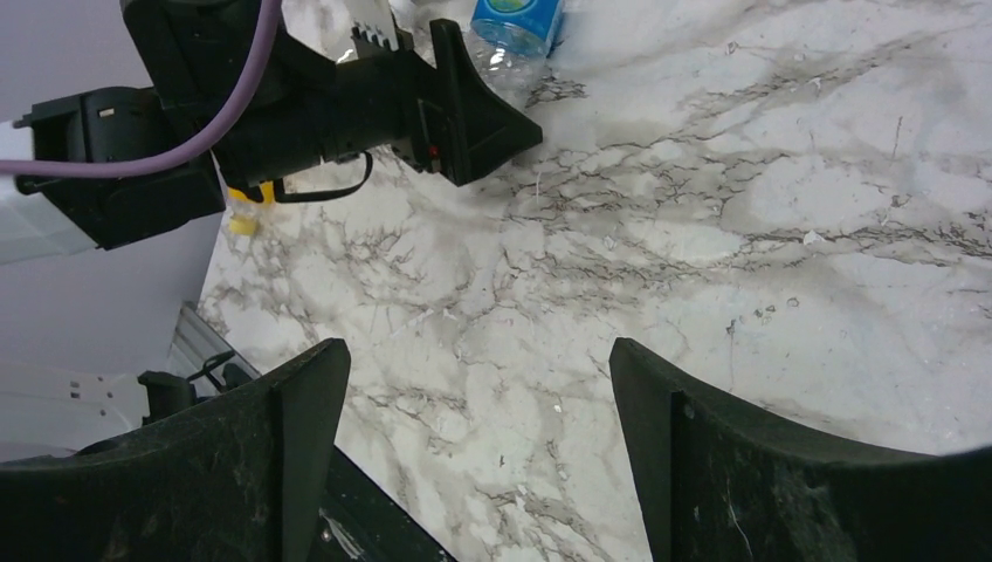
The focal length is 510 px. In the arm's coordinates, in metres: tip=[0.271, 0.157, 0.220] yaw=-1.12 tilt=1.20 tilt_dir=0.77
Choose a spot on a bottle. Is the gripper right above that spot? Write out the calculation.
Bottle: pixel (515, 26)
Going straight down, the gripper lands at: (695, 368)
Error right in the picture ≈ -0.091 m
Error up in the picture ≈ 0.251 m
Picture right, in the arm's axes = (cos(yaw), sin(yaw)) = (cos(-1.12), sin(-1.12)) = (0.436, -0.900)
Picture up, in the arm's axes = (-sin(yaw), cos(yaw)) = (0.900, 0.436)
Move = error right × picture right + error up × picture up = -0.091 × (0.436, -0.900) + 0.251 × (0.900, 0.436) = (0.186, 0.191) m
New position = tip + move = (0.271, 0.157) + (0.186, 0.191) = (0.457, 0.348) m
Distance to move = √(0.186² + 0.191²) = 0.267 m
Lined up (within 0.02 m)? 0.267 ≥ 0.02, so no
